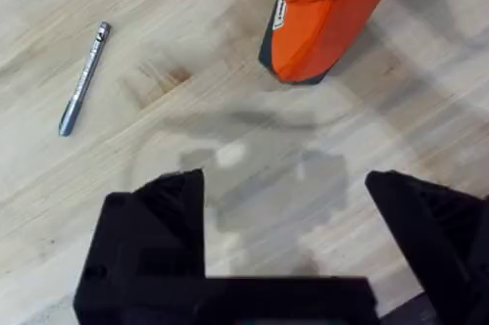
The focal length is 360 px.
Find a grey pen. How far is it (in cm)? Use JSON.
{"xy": [82, 78], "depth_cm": 42.4}
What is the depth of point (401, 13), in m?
0.409
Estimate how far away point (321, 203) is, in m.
0.418
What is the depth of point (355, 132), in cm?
41.5
